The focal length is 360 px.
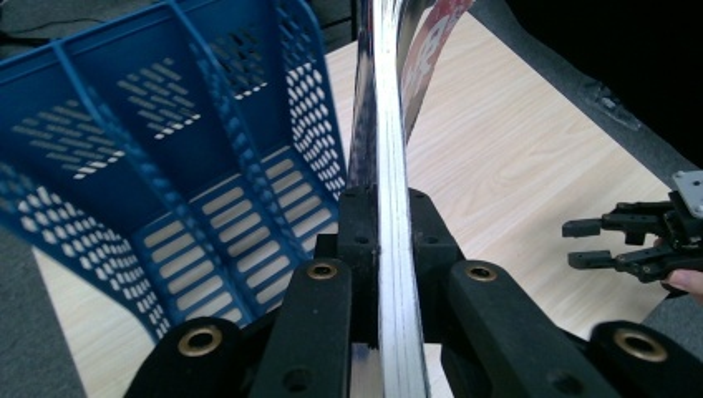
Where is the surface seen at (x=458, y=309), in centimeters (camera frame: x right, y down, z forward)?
(2.1, 2.1, 6.9)

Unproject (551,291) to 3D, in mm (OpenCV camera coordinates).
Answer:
(264, 121, 472)

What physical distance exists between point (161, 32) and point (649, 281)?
0.52 meters

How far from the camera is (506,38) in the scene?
1.49m

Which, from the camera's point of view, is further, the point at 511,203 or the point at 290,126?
the point at 511,203

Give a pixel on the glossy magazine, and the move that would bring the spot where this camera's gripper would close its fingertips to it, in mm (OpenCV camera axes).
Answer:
(392, 116), offset (1, -29, -19)

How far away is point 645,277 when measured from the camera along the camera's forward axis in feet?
1.19

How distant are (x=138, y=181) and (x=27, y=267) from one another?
3.219 ft

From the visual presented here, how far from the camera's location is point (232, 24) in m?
0.33

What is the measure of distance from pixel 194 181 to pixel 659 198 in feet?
2.22

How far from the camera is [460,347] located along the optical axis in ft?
0.23

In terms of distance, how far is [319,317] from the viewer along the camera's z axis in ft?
0.20

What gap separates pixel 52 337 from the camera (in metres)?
0.98

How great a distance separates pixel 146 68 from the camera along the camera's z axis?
1.012 feet

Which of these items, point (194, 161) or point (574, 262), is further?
point (194, 161)

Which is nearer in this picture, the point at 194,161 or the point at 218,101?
the point at 218,101

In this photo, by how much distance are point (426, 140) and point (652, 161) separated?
119.2 cm

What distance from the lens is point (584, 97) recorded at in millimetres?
1391
